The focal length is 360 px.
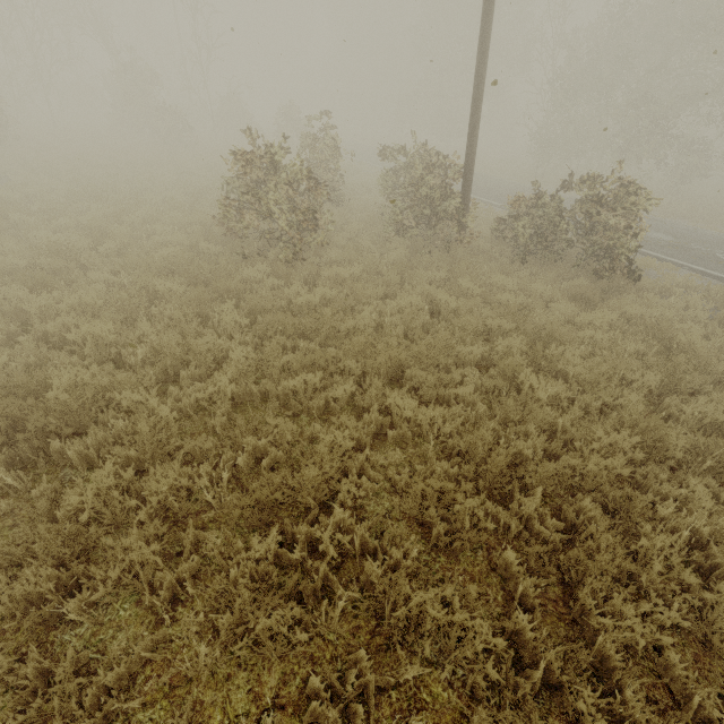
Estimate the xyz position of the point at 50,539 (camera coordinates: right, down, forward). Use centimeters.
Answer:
(-280, 159, 326)

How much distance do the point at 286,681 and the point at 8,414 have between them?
412 cm

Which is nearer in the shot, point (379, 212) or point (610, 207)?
point (610, 207)

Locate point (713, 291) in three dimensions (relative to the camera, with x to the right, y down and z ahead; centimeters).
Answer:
(915, -184, 943)

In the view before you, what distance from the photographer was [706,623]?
11.2 feet

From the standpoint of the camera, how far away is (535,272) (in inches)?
403

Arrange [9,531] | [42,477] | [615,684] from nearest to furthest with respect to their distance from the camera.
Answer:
1. [615,684]
2. [9,531]
3. [42,477]

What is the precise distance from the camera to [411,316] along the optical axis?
7.07 metres

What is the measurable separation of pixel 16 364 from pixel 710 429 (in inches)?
412

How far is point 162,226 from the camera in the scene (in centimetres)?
1012

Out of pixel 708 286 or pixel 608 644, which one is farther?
pixel 708 286

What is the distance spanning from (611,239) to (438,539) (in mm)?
9310

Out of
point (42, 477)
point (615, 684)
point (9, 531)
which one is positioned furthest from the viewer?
point (42, 477)

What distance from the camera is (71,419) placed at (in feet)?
14.6

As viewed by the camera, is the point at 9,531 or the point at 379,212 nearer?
the point at 9,531

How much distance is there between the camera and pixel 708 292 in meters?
9.76

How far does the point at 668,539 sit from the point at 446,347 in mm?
3845

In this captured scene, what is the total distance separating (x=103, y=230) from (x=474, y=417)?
10.8 m

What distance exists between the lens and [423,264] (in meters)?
9.63

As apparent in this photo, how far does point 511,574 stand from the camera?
3.53 meters
